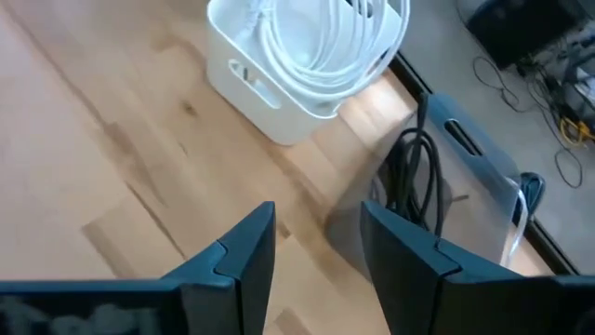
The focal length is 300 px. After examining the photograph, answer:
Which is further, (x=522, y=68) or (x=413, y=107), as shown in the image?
(x=522, y=68)

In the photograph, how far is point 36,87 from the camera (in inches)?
9.66

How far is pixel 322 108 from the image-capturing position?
11.53 inches

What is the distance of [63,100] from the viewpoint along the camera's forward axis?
25.0 centimetres

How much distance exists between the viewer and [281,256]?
0.916ft

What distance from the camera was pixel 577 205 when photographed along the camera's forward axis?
2.08 metres

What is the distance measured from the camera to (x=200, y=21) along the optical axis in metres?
0.33

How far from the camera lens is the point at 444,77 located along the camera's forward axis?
79.30 inches

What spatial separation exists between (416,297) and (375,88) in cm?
36.8

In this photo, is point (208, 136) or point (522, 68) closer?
point (208, 136)

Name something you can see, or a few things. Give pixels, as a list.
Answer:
- white bin (307, 64)

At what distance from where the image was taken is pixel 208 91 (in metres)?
0.31

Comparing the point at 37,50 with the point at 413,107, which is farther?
the point at 413,107

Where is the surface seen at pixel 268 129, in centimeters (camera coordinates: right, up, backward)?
(-2.7, 3.6, -30.2)

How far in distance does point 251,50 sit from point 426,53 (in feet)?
6.87

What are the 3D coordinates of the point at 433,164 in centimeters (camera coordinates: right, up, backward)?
(15.9, 0.2, -34.7)

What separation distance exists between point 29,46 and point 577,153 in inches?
125.65

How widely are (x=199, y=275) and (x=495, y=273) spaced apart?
59 mm
